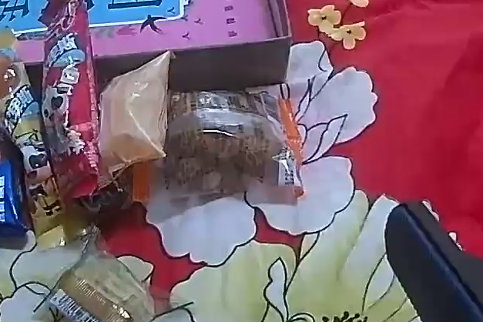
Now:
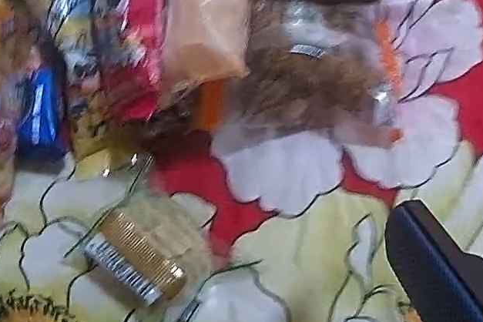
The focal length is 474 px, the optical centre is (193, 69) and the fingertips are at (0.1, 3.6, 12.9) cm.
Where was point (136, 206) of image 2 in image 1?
[88, 265]
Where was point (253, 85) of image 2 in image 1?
[174, 163]
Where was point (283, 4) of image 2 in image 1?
[194, 95]
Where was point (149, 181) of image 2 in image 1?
[97, 247]
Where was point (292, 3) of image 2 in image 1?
[202, 93]
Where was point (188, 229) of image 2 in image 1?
[131, 281]
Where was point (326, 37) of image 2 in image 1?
[230, 119]
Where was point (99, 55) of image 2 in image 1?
[48, 148]
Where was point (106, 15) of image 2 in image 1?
[52, 115]
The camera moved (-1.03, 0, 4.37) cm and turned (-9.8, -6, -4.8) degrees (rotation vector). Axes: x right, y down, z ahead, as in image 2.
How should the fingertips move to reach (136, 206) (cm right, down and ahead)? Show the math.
Match in image 1: (88, 265)
Lens distortion: too large to triangulate
Estimated depth ≈ 16.0 cm
Right of the camera = (x - centre x) * depth / focal length = (136 - 193) * 16.0 / 474 = -1.9 cm
Down from the camera = (y - centre y) * depth / focal length = (206 - 69) * 16.0 / 474 = 4.6 cm
Offset = (right, down, depth) - fingertips = (-1.9, 4.6, 16.0) - (0.1, 3.6, 12.9) = (-2.0, 1.0, 3.1) cm
Between the fingers? no
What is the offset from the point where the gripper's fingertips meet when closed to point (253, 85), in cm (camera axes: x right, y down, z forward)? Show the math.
Match in image 1: (174, 163)
Lens distortion: small
With the camera's turn undone = (174, 163) rotated by (9.8, 6, 4.8) degrees = (219, 81)
Shift in x = 219 - 253 = -34 px
Pixels from centre = 219 - 193 = 26 px
Depth = (focal length * move right - pixels from centre * move ahead) / shift = (474 * (-1.03) - 26 * 4.37) / (-34) = (-488.22 - 113.62) / (-34) = -601.84 / (-34) = 17.7 cm
Right of the camera = (x - centre x) * depth / focal length = (253 - 193) * 17.7 / 474 = 2.2 cm
Down from the camera = (y - centre y) * depth / focal length = (85 - 69) * 17.7 / 474 = 0.6 cm
Offset = (right, down, depth) - fingertips = (2.2, 0.6, 17.7) - (0.1, 3.6, 12.9) = (2.1, -3.0, 4.8) cm
Between the fingers? no
